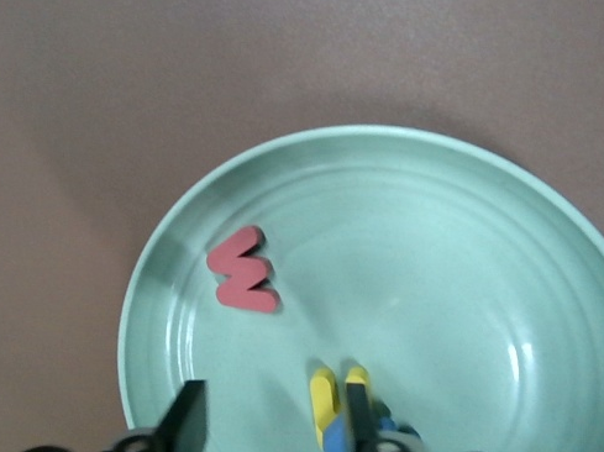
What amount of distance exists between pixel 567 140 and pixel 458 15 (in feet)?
0.19

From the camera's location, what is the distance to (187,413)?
0.450ft

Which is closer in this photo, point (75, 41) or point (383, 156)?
point (383, 156)

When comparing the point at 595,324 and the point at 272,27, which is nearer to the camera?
the point at 595,324

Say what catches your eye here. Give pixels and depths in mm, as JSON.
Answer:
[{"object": "red letter", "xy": [242, 271], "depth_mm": 197}]

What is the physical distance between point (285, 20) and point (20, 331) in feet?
0.66

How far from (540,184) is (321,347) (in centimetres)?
10.5

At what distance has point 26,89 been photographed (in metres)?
0.22

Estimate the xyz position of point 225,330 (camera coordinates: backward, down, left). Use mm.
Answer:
(-208, 46, 33)

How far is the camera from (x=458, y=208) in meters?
0.17

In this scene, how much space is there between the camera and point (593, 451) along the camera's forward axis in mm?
167

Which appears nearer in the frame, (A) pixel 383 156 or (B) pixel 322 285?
(A) pixel 383 156

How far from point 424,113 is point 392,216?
1.59 inches

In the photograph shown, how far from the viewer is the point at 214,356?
211 millimetres

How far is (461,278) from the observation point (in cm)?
18.1

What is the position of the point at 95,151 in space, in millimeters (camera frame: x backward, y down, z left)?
(-219, -34, 94)

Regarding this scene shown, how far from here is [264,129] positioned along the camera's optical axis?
0.20m

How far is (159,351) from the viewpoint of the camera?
0.678ft
